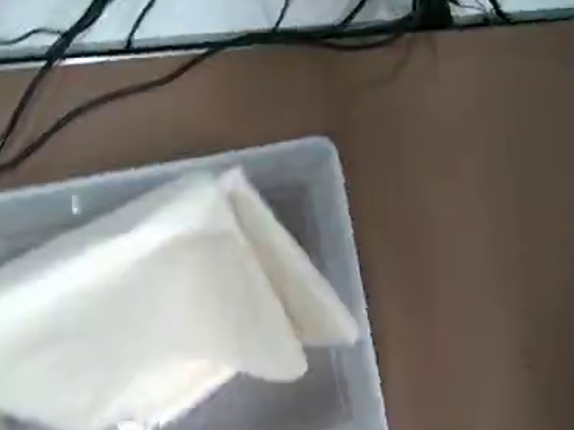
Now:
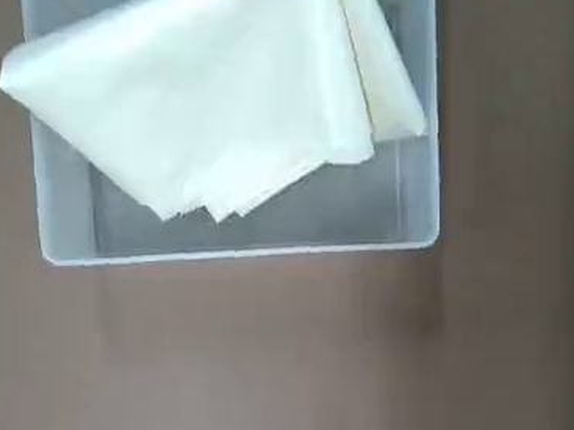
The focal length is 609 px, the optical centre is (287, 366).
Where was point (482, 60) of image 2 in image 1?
[402, 239]
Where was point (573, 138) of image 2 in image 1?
[502, 305]
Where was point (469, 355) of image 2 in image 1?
out of view
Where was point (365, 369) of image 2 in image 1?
out of view
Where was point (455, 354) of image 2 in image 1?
out of view
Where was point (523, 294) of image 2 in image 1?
out of view
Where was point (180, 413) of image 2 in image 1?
out of view
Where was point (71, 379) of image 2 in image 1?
out of view
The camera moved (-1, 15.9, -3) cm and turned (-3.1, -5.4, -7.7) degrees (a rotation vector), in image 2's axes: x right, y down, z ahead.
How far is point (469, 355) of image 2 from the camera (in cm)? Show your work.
In image 1: out of view, so can't triangulate
Depth by eye ≈ 58.7 cm
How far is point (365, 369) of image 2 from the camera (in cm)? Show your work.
In image 1: out of view, so can't triangulate
Depth by eye ≈ 59.3 cm
